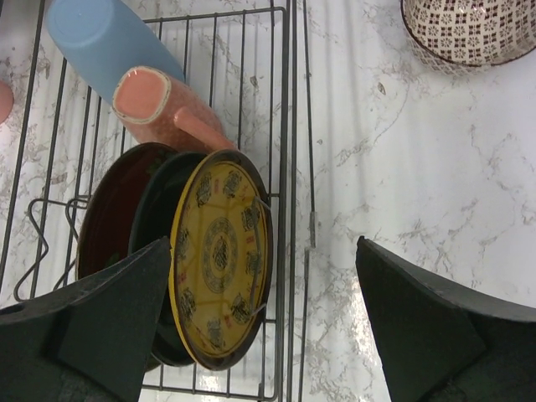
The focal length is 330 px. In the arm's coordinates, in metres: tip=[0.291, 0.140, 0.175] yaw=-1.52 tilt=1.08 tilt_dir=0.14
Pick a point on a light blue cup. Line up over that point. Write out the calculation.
Light blue cup: pixel (105, 37)
Going straight down, the gripper lands at: (292, 258)
Offset right in the image ~ -0.117 m
Offset up in the image ~ 0.150 m
Image right, in the arm's axes = (cos(yaw), sin(yaw)) = (cos(-1.52), sin(-1.52)) = (0.051, -0.999)
Image up, in the arm's axes = (-sin(yaw), cos(yaw)) = (0.999, 0.051)
Move = offset right * image right + offset up * image up = -0.117 * (0.051, -0.999) + 0.150 * (0.999, 0.051) = (0.144, 0.125) m
Goal = tip + move = (0.291, 0.140) + (0.144, 0.125) = (0.435, 0.265) m
Distance to move = sqrt(0.144**2 + 0.125**2) = 0.191 m
Lined up to begin with (within 0.02 m)? 0.191 >= 0.02, so no
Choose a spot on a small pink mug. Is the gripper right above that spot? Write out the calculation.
Small pink mug: pixel (159, 105)
Going straight down, the gripper lands at: (292, 258)
Offset right in the image ~ -0.081 m
Offset up in the image ~ 0.103 m
Image right, in the arm's axes = (cos(yaw), sin(yaw)) = (cos(-1.52), sin(-1.52)) = (0.051, -0.999)
Image up, in the arm's axes = (-sin(yaw), cos(yaw)) = (0.999, 0.051)
Move = offset right * image right + offset up * image up = -0.081 * (0.051, -0.999) + 0.103 * (0.999, 0.051) = (0.099, 0.086) m
Goal = tip + move = (0.291, 0.140) + (0.099, 0.086) = (0.390, 0.226) m
Distance to move = sqrt(0.099**2 + 0.086**2) = 0.131 m
Lined up (within 0.02 m)? 0.131 >= 0.02, so no
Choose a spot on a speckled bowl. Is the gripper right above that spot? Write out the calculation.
Speckled bowl: pixel (469, 28)
Going straight down, the gripper lands at: (292, 258)
Offset right in the image ~ 0.173 m
Offset up in the image ~ 0.210 m
Image right, in the arm's axes = (cos(yaw), sin(yaw)) = (cos(-1.52), sin(-1.52)) = (0.051, -0.999)
Image up, in the arm's axes = (-sin(yaw), cos(yaw)) = (0.999, 0.051)
Move = offset right * image right + offset up * image up = 0.173 * (0.051, -0.999) + 0.210 * (0.999, 0.051) = (0.219, -0.162) m
Goal = tip + move = (0.291, 0.140) + (0.219, -0.162) = (0.510, -0.022) m
Distance to move = sqrt(0.219**2 + (-0.162)**2) = 0.272 m
Lined up (within 0.02 m)? 0.272 >= 0.02, so no
